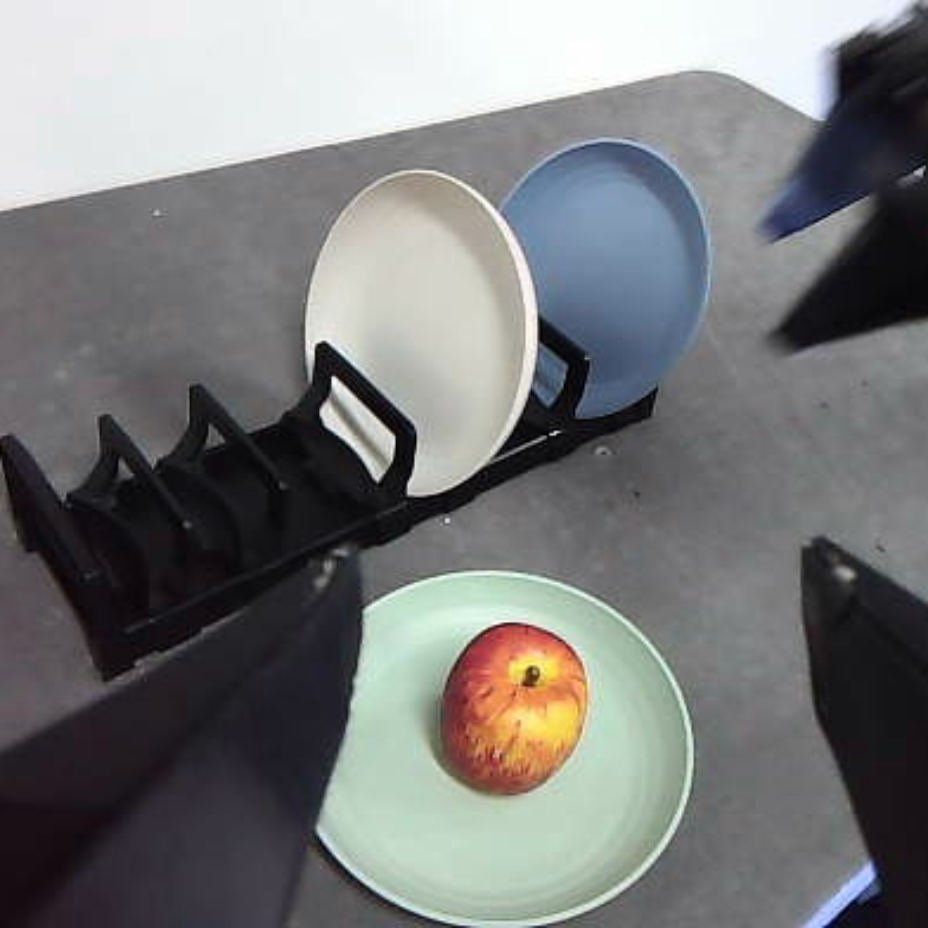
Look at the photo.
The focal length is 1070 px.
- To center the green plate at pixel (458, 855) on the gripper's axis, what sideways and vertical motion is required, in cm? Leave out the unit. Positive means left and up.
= +5.9, -32.1
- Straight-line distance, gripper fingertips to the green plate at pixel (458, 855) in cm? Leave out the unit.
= 42.8
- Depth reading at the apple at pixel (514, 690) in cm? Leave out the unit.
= 50.7
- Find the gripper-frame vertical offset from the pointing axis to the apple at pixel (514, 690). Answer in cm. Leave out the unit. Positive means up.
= -25.1
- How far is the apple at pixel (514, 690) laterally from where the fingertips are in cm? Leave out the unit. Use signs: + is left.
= +3.2
